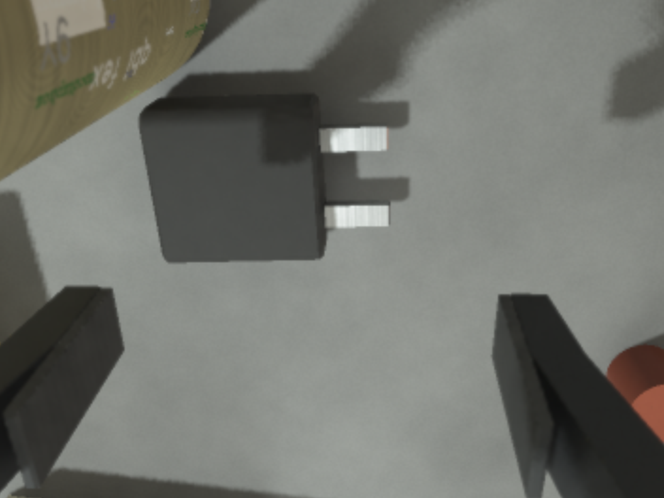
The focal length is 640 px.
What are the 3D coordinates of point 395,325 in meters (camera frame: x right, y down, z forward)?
(0.021, 0.025, 0.207)

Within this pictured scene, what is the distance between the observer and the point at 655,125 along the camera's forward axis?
0.567 feet

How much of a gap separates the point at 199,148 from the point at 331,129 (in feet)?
0.11

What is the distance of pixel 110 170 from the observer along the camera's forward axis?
0.19m

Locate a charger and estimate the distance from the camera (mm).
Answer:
(249, 176), 167 mm

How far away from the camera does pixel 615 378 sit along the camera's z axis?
0.661 ft

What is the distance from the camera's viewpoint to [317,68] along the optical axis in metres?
0.17

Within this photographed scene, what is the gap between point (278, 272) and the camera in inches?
7.92

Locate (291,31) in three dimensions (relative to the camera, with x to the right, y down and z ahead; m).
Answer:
(-0.011, -0.058, 0.169)

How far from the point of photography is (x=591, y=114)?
0.17m

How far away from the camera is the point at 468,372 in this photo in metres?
0.21

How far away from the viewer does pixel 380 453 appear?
23.0 cm

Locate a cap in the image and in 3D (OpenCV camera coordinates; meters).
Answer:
[657, 391], at (0.097, 0.042, 0.186)
